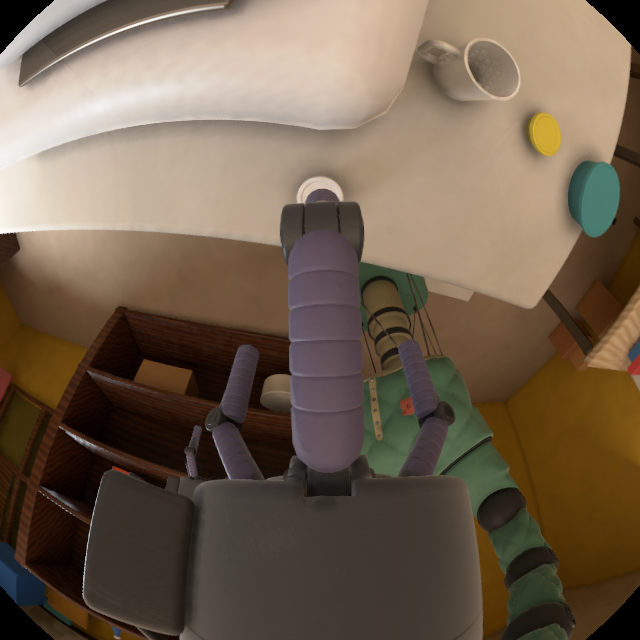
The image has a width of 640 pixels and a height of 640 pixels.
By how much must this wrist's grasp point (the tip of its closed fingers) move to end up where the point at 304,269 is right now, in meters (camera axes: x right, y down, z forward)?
(-0.006, -0.005, -0.090)

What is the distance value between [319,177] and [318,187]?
1.4 cm

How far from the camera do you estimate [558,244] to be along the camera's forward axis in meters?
0.346

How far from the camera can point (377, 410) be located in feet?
1.845

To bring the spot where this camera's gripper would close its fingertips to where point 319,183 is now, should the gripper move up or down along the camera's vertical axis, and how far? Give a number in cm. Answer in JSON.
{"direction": "up", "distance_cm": 16.9}

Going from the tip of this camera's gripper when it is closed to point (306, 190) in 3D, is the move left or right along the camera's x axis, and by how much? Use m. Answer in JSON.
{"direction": "left", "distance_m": 0.021}

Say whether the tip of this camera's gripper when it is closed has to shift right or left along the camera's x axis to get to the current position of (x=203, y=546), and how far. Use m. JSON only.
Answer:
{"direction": "left", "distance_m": 0.027}

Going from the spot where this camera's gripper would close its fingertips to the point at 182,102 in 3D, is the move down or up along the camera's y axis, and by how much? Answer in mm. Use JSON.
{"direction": "up", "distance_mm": 161}

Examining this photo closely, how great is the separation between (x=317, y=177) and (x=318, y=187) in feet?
0.046

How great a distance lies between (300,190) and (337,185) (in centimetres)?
4.7

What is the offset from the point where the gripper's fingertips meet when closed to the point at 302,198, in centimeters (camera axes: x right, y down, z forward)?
(-2.6, -15.4, 16.6)

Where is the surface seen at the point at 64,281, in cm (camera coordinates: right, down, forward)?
(-205.3, -30.9, 124.3)

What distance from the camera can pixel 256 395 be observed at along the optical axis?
5.602 ft

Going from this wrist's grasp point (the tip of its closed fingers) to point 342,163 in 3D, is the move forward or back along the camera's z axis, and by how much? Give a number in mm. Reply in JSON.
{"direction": "forward", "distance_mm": 165}

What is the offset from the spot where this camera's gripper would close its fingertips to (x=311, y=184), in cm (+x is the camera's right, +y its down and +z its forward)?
(-1.5, -16.8, 15.3)

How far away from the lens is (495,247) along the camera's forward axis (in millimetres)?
372

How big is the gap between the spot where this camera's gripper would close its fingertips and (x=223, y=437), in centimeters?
8.3

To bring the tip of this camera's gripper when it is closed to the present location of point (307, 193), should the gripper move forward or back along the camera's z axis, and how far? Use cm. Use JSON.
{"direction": "forward", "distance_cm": 16.2}

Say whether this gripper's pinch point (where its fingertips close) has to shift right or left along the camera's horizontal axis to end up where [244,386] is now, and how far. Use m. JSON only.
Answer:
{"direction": "left", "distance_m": 0.045}

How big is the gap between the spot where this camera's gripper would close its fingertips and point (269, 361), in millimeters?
1660
